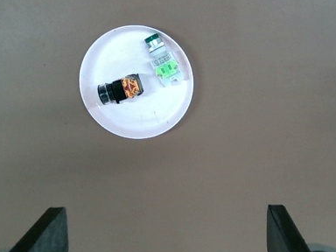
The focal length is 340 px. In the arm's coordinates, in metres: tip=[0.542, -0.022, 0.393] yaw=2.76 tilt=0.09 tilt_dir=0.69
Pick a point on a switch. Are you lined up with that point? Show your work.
Switch: at (123, 89)
Spot straight below the gripper: (195, 82)
Offset right in the image ≈ -0.112 m
Offset up in the image ≈ -0.005 m
Image right, in the arm's axes = (cos(yaw), sin(yaw)) = (cos(2.76), sin(2.76)) = (-0.928, 0.372)
Image up, in the arm's axes = (-sin(yaw), cos(yaw)) = (-0.372, -0.928)
Move = offset right · image right + offset up · image up = -0.112 · (-0.928, 0.372) + (-0.005) · (-0.372, -0.928) = (0.106, -0.037) m
Target = tip + move = (0.542, -0.022) + (0.106, -0.037) = (0.648, -0.059) m
Distance to move = √(0.106² + (-0.037)²) = 0.112 m
Lined up (within 0.02 m)? 0.112 ≥ 0.02, so no
